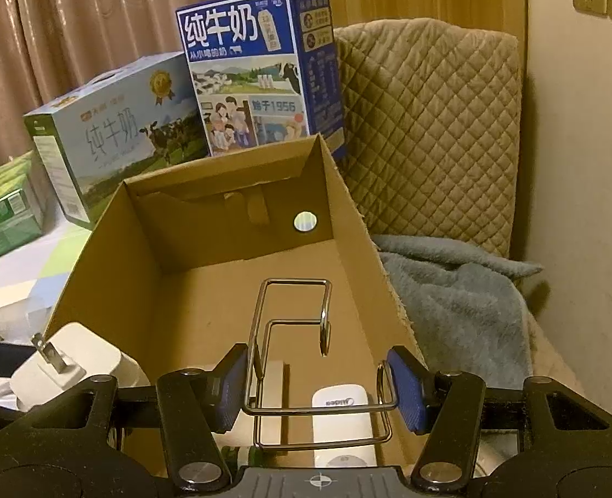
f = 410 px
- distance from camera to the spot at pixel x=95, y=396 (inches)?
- around 3.1 inches
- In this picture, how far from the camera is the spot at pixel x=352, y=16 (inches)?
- around 23.7 inches
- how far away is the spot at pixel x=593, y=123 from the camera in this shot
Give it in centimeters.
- around 54.5 centimeters
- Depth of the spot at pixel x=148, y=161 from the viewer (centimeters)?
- around 61.5 centimeters
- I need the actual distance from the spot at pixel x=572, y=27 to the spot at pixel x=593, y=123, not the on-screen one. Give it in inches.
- around 6.7 inches
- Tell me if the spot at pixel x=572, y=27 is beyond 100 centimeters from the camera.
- no
